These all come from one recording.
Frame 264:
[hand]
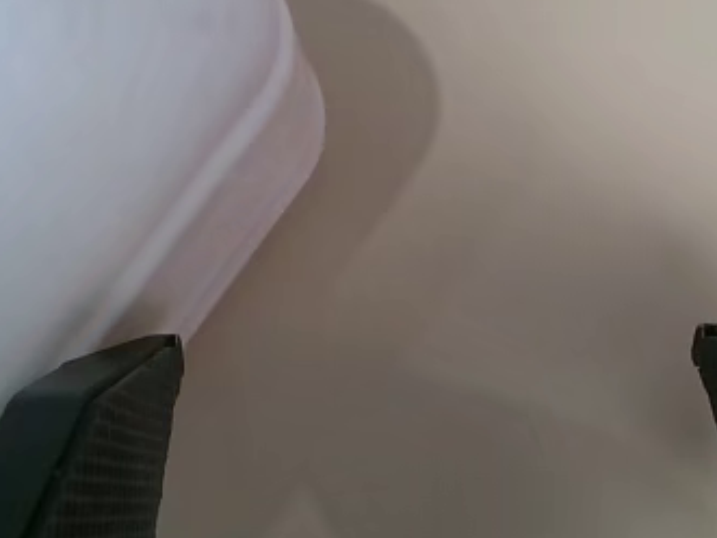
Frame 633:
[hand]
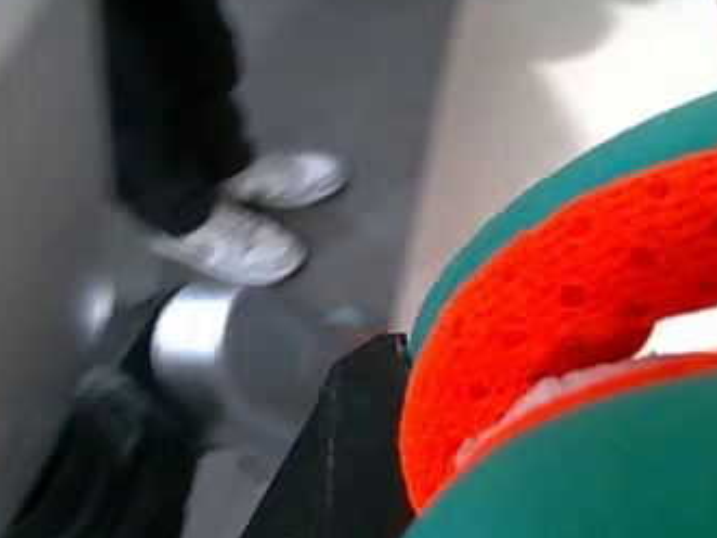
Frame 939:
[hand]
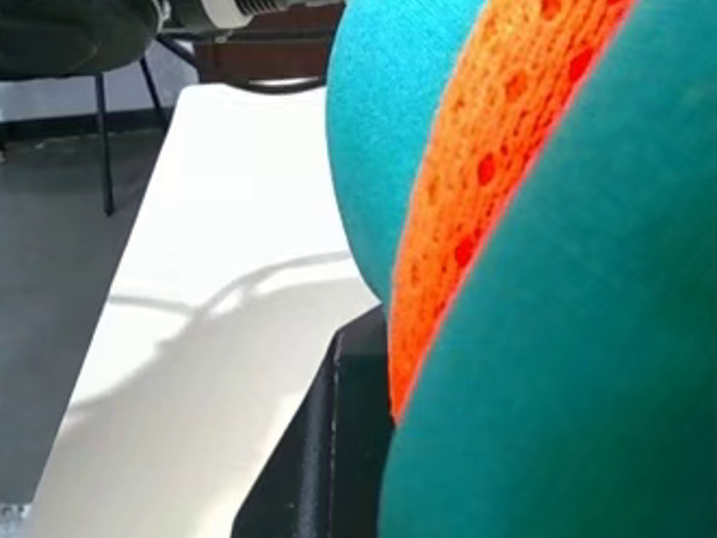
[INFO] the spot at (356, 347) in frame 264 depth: 11.1 cm
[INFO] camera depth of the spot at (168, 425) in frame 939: 37.3 cm
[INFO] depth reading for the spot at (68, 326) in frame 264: 8.8 cm
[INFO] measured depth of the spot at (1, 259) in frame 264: 8.9 cm
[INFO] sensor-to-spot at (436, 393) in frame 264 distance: 10.8 cm
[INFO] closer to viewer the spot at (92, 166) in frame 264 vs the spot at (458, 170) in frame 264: the spot at (92, 166) in frame 264
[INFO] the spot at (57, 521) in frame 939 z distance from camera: 33.4 cm
